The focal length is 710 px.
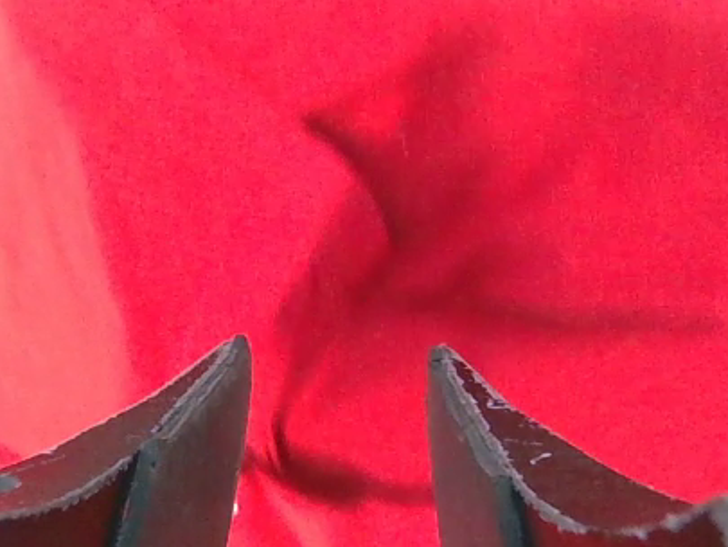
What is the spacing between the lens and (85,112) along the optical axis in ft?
0.68

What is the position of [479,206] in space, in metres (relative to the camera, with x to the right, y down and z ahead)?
(0.030, -0.017, 0.181)

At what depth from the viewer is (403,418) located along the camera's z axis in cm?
19.6

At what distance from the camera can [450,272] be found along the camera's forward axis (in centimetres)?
18.6

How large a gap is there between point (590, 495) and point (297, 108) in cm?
13.9

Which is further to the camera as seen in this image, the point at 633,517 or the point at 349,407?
the point at 349,407

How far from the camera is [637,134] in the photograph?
17.2cm

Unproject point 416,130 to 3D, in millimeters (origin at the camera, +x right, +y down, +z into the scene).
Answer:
(13, -36, 180)

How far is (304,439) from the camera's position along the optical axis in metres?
0.20

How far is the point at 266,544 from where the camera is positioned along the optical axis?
0.662ft

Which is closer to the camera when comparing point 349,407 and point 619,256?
point 619,256

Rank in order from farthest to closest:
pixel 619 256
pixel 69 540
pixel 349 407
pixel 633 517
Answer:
1. pixel 349 407
2. pixel 619 256
3. pixel 69 540
4. pixel 633 517

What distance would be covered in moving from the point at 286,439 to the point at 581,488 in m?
0.14

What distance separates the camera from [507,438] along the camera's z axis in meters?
0.09

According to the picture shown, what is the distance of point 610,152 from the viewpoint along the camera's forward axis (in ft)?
0.57

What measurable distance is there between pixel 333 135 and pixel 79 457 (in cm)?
12.0

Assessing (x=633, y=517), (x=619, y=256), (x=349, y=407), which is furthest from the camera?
(x=349, y=407)

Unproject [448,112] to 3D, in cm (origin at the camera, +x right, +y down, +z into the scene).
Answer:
(2.1, -4.0, 17.7)

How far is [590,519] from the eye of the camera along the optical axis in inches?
2.45

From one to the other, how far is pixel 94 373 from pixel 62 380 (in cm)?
1.2

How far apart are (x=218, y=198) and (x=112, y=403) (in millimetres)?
73

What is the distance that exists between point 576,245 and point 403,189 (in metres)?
0.05

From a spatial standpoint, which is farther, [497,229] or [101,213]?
[101,213]
